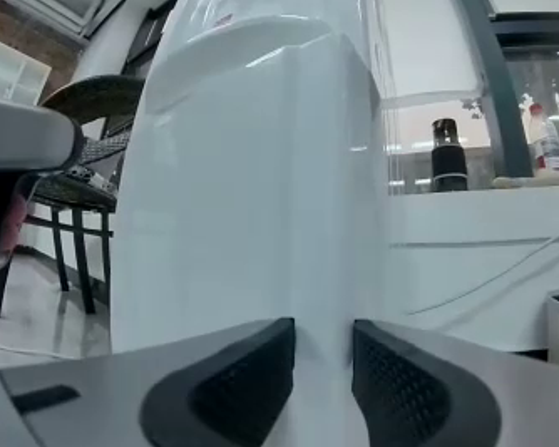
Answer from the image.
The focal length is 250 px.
1. If you stretched a string from point [238, 114] straight to point [422, 186], how long would it be, in inches? No need to be exact.
27 inches
2. point [439, 256] vs point [318, 9], which is further away
point [439, 256]
3. So how far is point [218, 44] from point [523, 292], in inches? No need to be exact.
21 inches
4. Range to point [153, 102], in inches? No need to be exact.
10 inches
5. ok so point [238, 114] and point [523, 292], which one is further away from the camera in this shot
point [523, 292]
6. Is the distance from the camera to point [422, 186] smaller than the distance from the camera to point [218, 44]? Return a boolean.
false
